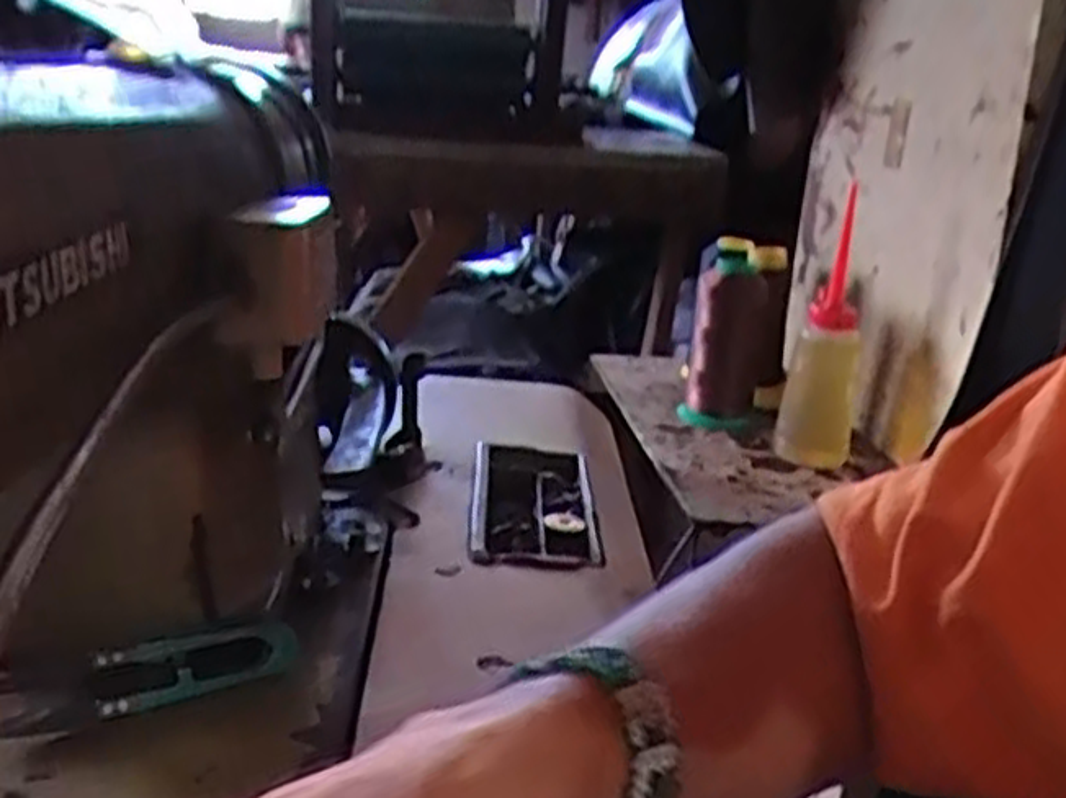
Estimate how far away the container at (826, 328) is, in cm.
74.9
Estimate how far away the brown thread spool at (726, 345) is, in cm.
82.3
